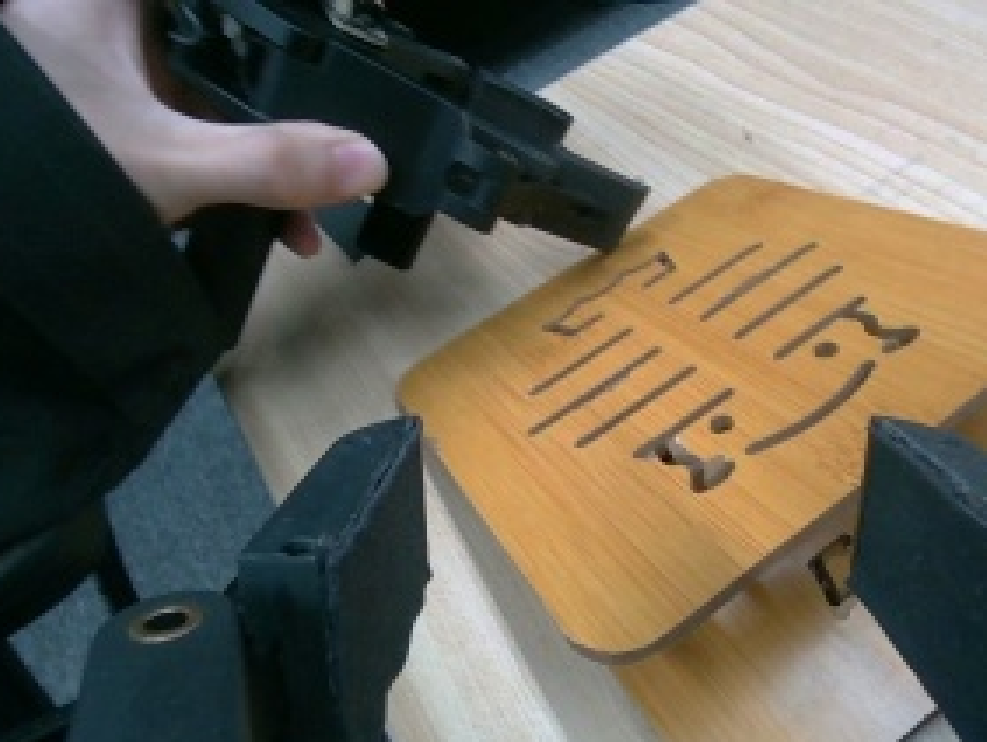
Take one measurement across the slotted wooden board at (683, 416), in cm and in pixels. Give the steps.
Physical span ≈ 14.0 cm
Opposite edges: (495, 534), (979, 231)
Span in the image = √((979 − 495)² + (534 − 231)²) = 571 px
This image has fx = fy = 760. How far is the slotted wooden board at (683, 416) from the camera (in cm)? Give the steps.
Depth = focal length × physical span ÷ span in the image = 760 × 14.0 ÷ 571 = 18.6 cm
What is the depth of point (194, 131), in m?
0.174
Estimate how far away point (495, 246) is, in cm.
27.8
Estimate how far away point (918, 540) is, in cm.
8.5
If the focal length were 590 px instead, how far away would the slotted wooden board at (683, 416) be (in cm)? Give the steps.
Depth = focal length × physical span ÷ span in the image = 590 × 14.0 ÷ 571 = 14.5 cm
